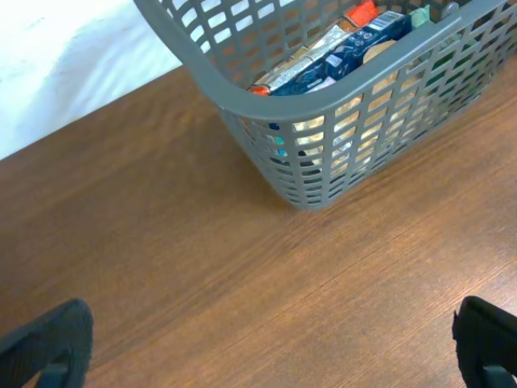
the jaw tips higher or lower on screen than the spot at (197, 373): higher
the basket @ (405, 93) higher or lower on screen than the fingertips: higher
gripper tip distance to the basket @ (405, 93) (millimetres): 269
